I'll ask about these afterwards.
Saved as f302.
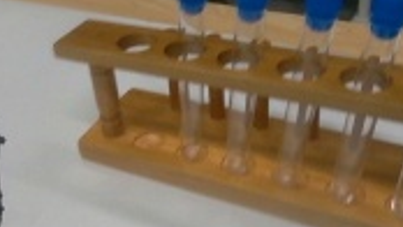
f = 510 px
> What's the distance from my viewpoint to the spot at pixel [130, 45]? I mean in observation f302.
28.2 cm.
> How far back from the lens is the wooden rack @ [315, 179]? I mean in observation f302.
27.8 cm.
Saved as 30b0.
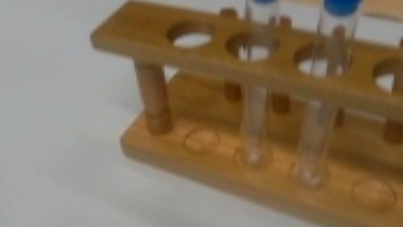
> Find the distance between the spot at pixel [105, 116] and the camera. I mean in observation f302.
31.0 cm.
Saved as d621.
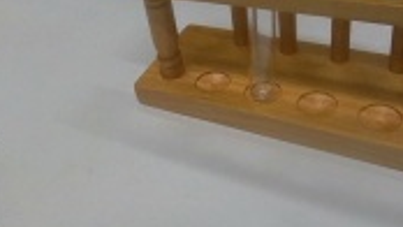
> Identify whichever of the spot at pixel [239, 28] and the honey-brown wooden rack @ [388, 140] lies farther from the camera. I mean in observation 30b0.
The honey-brown wooden rack @ [388, 140].
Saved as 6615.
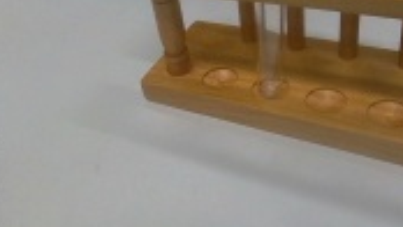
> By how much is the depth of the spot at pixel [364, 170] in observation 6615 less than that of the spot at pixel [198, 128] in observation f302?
5.6 cm.
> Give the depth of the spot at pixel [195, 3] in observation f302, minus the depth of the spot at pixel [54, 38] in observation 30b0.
-15.2 cm.
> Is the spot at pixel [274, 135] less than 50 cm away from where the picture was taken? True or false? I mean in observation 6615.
True.
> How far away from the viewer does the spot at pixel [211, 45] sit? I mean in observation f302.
26.2 cm.
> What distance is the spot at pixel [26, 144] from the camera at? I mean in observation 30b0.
30.7 cm.
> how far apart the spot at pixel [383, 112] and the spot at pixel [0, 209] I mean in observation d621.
19.7 cm.
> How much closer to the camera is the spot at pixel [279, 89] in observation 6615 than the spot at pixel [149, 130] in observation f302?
6.2 cm.
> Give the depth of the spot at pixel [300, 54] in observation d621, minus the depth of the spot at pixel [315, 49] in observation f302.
5.8 cm.
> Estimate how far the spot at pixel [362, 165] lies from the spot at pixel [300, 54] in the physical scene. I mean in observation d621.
7.7 cm.
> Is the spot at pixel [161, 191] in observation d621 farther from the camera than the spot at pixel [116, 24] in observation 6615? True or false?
False.
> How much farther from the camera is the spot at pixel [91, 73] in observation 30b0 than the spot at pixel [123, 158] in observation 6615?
8.7 cm.
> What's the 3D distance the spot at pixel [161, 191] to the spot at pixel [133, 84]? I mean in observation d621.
9.2 cm.
